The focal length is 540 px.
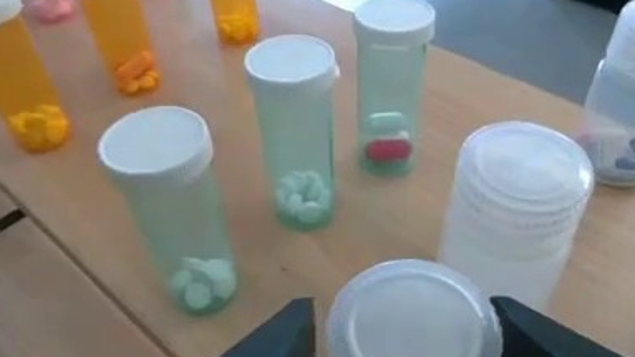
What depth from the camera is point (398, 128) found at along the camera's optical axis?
20.4 cm

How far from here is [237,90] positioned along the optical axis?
260mm

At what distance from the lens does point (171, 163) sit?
126mm

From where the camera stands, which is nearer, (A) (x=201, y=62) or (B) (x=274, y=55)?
(B) (x=274, y=55)

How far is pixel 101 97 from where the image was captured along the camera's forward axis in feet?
0.851

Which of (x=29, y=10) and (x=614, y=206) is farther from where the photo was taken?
(x=29, y=10)

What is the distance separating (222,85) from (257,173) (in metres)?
0.066

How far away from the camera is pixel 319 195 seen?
0.184 m

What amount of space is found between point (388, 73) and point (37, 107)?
141mm

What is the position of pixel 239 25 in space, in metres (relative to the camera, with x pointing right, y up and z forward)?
(-0.039, 0.076, 0.281)

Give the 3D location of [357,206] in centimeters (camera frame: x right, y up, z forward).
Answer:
(1.5, -1.1, 20.1)

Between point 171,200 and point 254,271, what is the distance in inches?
2.17

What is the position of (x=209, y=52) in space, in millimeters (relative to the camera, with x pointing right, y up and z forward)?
(-55, 64, 286)

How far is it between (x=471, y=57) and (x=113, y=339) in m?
1.996

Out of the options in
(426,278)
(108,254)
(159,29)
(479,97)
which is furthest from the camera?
(159,29)

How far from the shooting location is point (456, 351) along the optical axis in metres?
0.089

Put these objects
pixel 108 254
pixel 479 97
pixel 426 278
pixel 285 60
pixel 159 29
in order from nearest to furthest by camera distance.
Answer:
pixel 426 278 < pixel 285 60 < pixel 108 254 < pixel 479 97 < pixel 159 29

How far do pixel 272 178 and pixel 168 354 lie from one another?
0.065 m

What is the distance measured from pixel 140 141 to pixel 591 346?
107mm

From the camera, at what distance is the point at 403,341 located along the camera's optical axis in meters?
0.091

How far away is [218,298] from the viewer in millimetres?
166

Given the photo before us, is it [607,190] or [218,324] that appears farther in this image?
[607,190]

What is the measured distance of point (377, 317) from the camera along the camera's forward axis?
94mm
